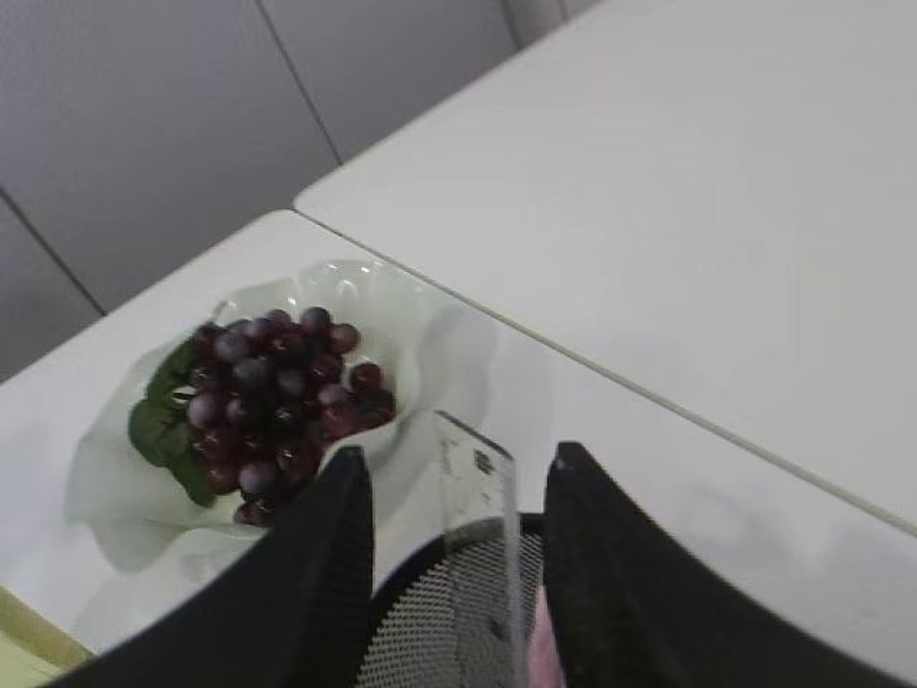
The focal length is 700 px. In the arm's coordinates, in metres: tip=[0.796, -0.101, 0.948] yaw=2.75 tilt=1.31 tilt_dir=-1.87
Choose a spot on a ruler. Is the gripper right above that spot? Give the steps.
Ruler: pixel (480, 523)
Going straight down, the gripper lands at: (545, 641)
Gap right in the image ≈ -0.009 m
Gap up in the image ≈ 0.018 m
Image right, in the arm's axes = (cos(yaw), sin(yaw)) = (cos(2.75), sin(2.75)) = (-0.924, 0.382)
Image up, in the arm's axes = (-sin(yaw), cos(yaw)) = (-0.382, -0.924)
Move = gap right × image right + gap up × image up = -0.009 × (-0.924, 0.382) + 0.018 × (-0.382, -0.924) = (0.001, -0.020) m
Goal = tip + move = (0.796, -0.101) + (0.001, -0.020) = (0.797, -0.121) m
Distance to move = √(0.001² + (-0.020)²) = 0.02002 m
Lined up (within 0.02 m)? 0.02002 ≥ 0.02, so no
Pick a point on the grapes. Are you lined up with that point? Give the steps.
Grapes: pixel (272, 399)
Going straight down, the gripper lands at: (545, 641)
Gap right in the image ≈ -0.143 m
Gap up in the image ≈ 0.181 m
Image right, in the arm's axes = (cos(yaw), sin(yaw)) = (cos(2.75), sin(2.75)) = (-0.924, 0.382)
Image up, in the arm's axes = (-sin(yaw), cos(yaw)) = (-0.382, -0.924)
Move = gap right × image right + gap up × image up = -0.143 × (-0.924, 0.382) + 0.181 × (-0.382, -0.924) = (0.063, -0.222) m
Goal = tip + move = (0.796, -0.101) + (0.063, -0.222) = (0.859, -0.323) m
Distance to move = √(0.063² + (-0.222)²) = 0.231 m
Lined up (within 0.02 m)? 0.231 ≥ 0.02, so no
